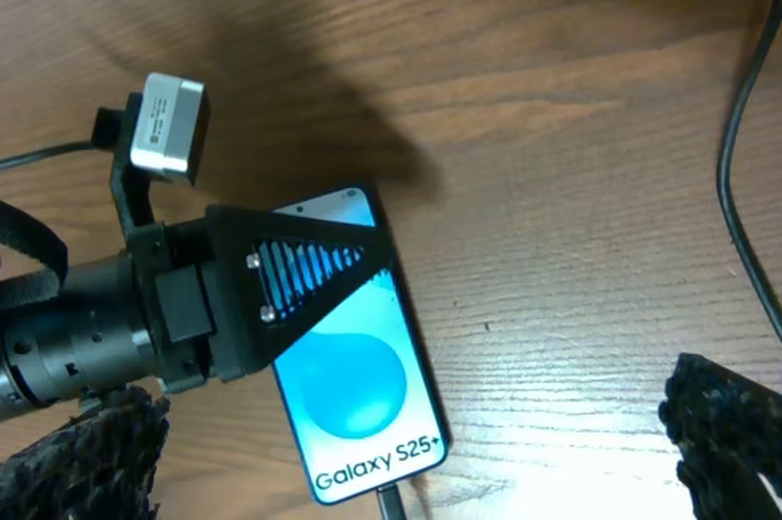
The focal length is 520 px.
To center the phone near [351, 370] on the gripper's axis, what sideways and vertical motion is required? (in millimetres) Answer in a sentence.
To center the phone near [351, 370] on the tool axis, the gripper moves 22 millimetres to the left and 117 millimetres down.
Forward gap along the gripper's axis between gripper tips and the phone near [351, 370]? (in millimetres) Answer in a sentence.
Along where the gripper points, the separation between its tips and the phone near [351, 370] is 155 millimetres.
